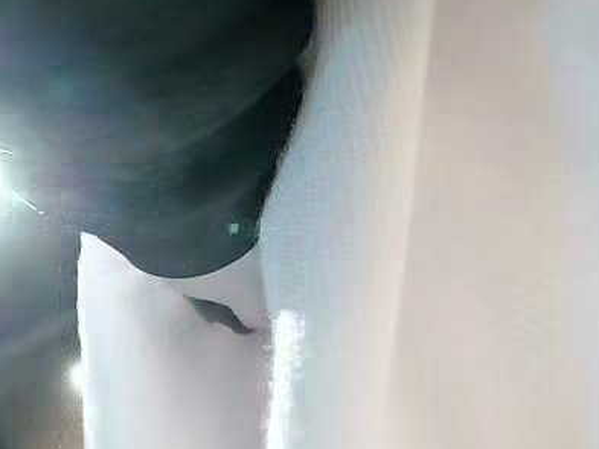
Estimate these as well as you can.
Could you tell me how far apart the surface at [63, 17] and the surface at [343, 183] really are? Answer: 3.3 cm
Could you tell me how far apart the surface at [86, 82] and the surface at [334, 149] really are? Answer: 2.7 cm
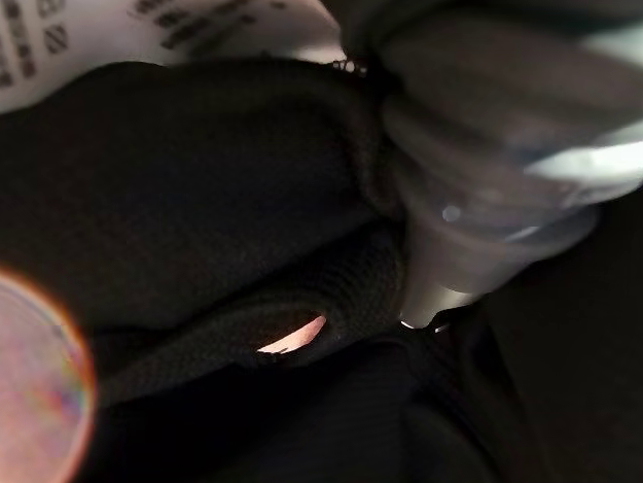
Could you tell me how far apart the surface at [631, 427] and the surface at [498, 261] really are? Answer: 4.0 cm
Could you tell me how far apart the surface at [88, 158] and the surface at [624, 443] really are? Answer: 12.1 cm
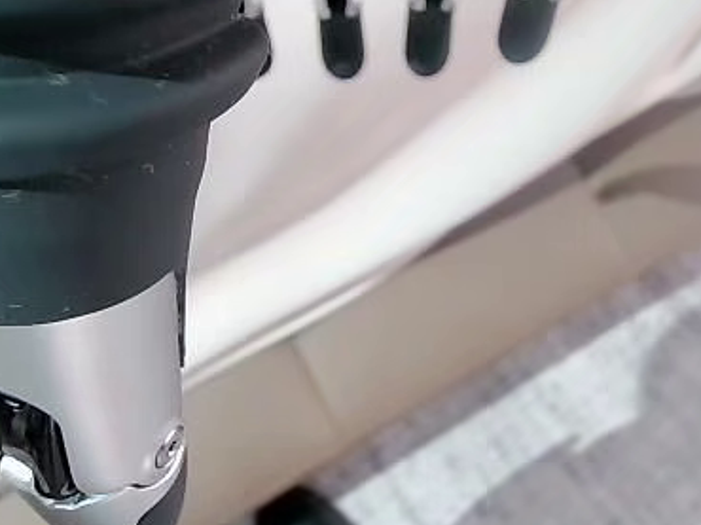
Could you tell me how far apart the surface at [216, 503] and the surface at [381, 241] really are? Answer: 16.9 cm
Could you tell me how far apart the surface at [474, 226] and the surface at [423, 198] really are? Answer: 6.4 cm
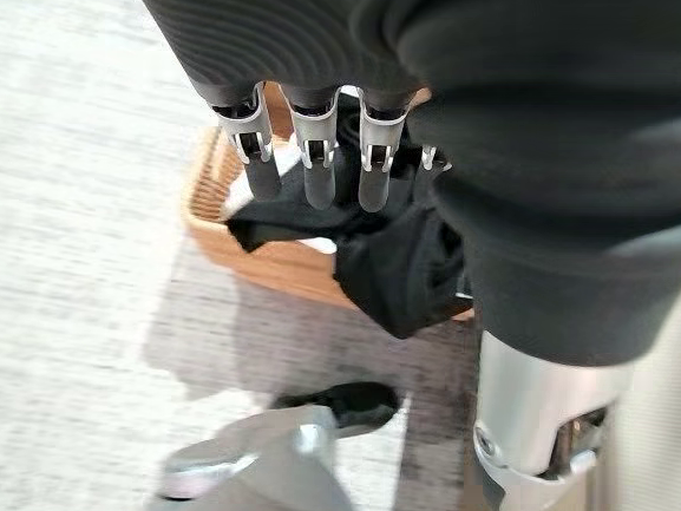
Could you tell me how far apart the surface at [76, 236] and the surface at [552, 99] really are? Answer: 68.6 cm
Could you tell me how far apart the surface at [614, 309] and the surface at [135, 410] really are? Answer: 58.4 cm
